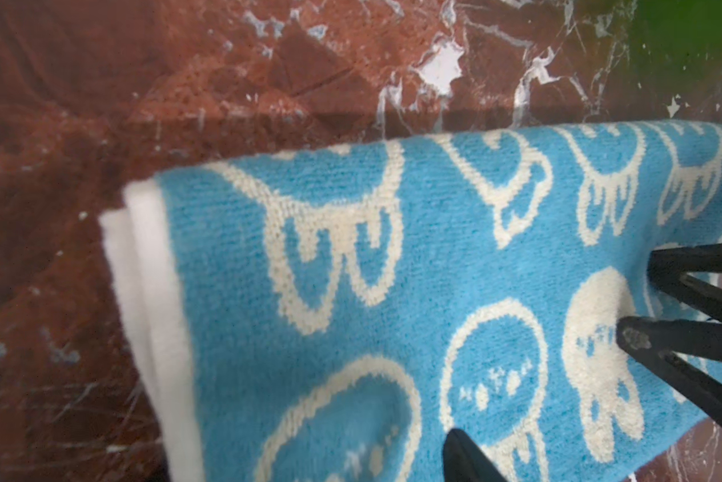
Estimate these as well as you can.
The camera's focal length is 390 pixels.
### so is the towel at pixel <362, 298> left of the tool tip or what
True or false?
false

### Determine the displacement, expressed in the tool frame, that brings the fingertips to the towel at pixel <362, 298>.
1.0 cm right / 3.3 cm up / 1.5 cm forward

